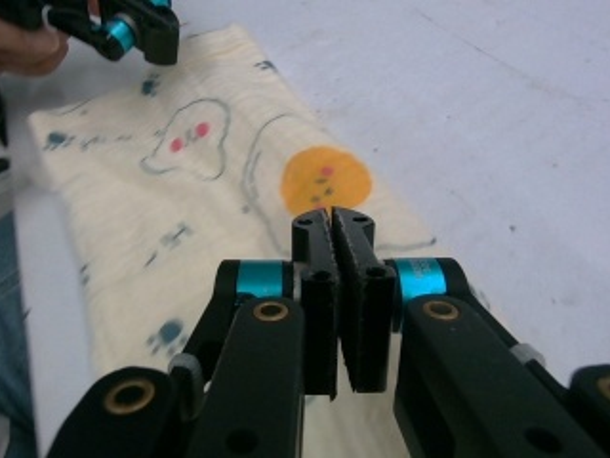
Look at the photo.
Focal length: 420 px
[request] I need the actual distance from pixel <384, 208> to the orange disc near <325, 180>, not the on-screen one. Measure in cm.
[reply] Roughly 3.0cm.
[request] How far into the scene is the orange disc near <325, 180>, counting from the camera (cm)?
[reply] Roughly 18.8cm.
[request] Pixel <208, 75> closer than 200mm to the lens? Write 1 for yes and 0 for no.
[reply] 0
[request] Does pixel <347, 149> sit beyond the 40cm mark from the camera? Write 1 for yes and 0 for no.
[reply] 0
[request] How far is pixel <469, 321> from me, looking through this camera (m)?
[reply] Roughly 0.068m.
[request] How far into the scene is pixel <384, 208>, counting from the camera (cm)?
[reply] Roughly 17.7cm.
